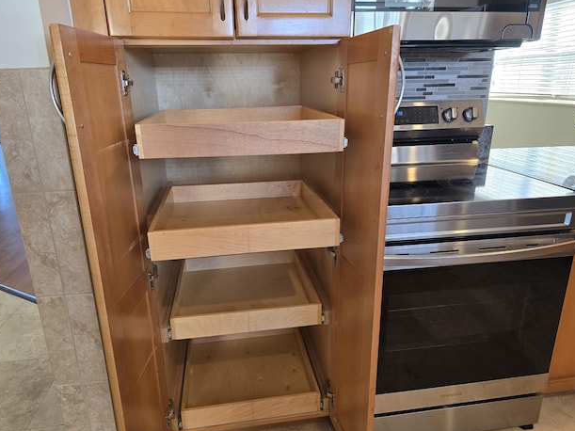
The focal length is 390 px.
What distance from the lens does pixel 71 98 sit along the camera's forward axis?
2.49 ft

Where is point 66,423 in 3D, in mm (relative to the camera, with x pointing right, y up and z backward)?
(-677, -635, -1201)

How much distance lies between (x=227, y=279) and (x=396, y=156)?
0.88m

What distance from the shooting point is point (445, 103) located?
1599 mm

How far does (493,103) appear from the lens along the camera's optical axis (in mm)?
3947

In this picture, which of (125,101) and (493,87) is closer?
(125,101)

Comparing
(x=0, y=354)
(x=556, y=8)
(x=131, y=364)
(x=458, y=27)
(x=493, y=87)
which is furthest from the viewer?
(x=493, y=87)

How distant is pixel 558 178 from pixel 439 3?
2.77ft

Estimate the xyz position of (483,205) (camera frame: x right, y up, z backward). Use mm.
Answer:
(618, 31, -1239)

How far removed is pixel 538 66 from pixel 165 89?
11.5 feet

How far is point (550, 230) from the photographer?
132 centimetres

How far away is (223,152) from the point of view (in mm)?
1041

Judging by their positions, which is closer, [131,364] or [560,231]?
[131,364]

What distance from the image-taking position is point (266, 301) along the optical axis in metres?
1.48

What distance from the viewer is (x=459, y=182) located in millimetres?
1533

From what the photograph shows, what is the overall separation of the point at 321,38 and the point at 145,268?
869 millimetres

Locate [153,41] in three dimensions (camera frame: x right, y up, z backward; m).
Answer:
(-0.36, 0.47, -1.06)

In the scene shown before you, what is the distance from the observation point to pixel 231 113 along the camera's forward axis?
1.50m

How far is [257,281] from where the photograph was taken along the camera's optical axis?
1.67m

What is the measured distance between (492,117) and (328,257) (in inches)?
132

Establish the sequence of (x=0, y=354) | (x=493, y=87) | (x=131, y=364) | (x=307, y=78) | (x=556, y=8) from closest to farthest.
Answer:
1. (x=131, y=364)
2. (x=307, y=78)
3. (x=0, y=354)
4. (x=556, y=8)
5. (x=493, y=87)

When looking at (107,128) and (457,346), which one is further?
(457,346)

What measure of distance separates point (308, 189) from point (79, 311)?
0.87 m
